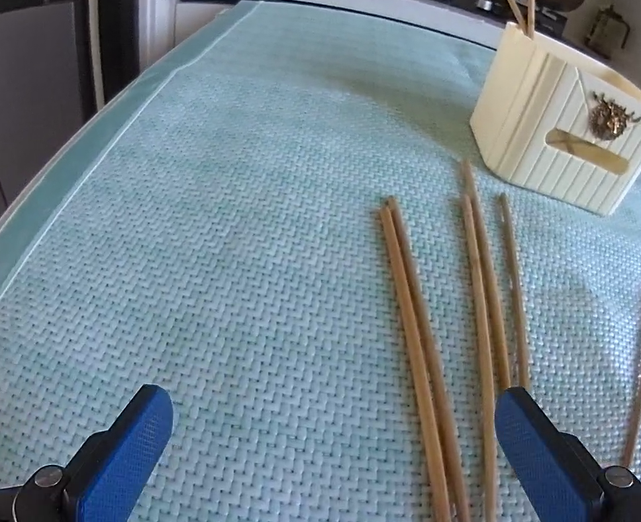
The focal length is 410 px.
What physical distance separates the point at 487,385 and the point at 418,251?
98 millimetres

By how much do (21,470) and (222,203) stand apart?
0.637ft

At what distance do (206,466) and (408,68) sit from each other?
0.528 meters

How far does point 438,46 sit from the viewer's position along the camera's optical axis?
62.7 centimetres

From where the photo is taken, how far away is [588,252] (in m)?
0.291

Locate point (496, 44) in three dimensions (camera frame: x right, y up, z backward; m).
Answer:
(0.352, 0.441, -0.690)

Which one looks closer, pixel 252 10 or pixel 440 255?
pixel 440 255

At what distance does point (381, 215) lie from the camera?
0.271 meters

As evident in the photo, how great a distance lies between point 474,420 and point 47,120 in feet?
3.564

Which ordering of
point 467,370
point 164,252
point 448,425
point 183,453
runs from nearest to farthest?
1. point 183,453
2. point 448,425
3. point 467,370
4. point 164,252

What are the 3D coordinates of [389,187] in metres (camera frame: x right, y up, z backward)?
(0.051, 0.055, -0.299)

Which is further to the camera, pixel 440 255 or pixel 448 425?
pixel 440 255

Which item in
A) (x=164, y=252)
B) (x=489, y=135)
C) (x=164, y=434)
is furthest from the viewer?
(x=489, y=135)

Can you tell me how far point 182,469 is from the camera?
14.3 cm

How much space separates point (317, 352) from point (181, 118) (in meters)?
0.246

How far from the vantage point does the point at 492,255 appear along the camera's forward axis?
0.265 m

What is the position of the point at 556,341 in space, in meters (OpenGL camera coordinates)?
(0.146, -0.049, -0.220)

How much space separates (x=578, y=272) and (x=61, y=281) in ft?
1.134

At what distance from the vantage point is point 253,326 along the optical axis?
19.8 centimetres

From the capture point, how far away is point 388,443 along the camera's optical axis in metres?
0.165

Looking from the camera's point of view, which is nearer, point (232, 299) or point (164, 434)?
point (164, 434)

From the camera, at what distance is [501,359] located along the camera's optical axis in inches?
7.90

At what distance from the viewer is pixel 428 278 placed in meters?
0.238
